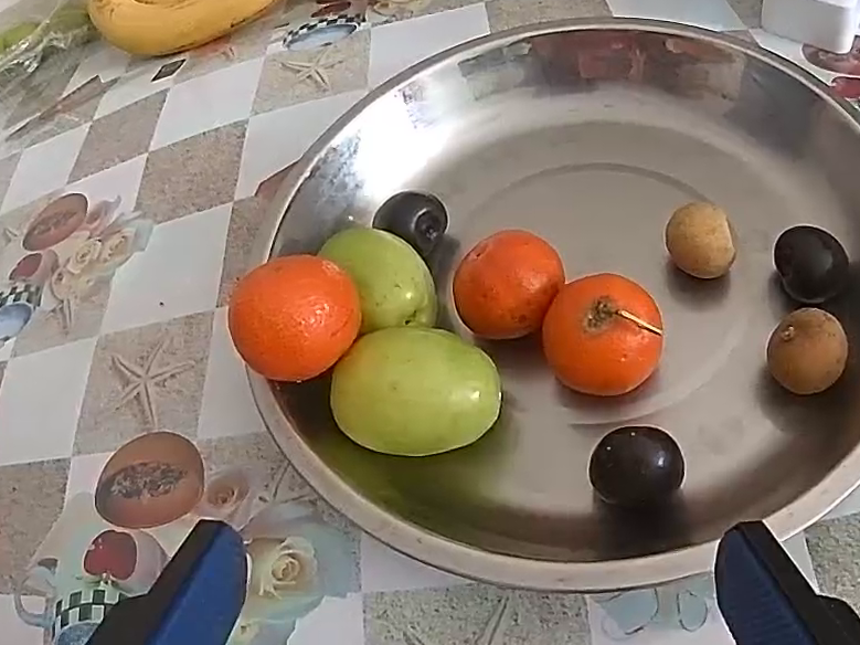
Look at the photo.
(1) Is the steel bowl near x=580, y=134 a place that the green mango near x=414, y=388 reaches by moving closer to the camera or farther from the camera?
Solution: Farther.
(2) The steel bowl near x=580, y=134 is where the green mango has to end up. Which way does it move, left or right?
Solution: Right.
(3) Is the green mango over 10 cm wide? Write 1 for yes and 0 for no.
Solution: 0
(4) The steel bowl near x=580, y=134 doesn't move. Which direction in the frame, up or down, does the green mango have to travel to reach it?
Solution: Up.
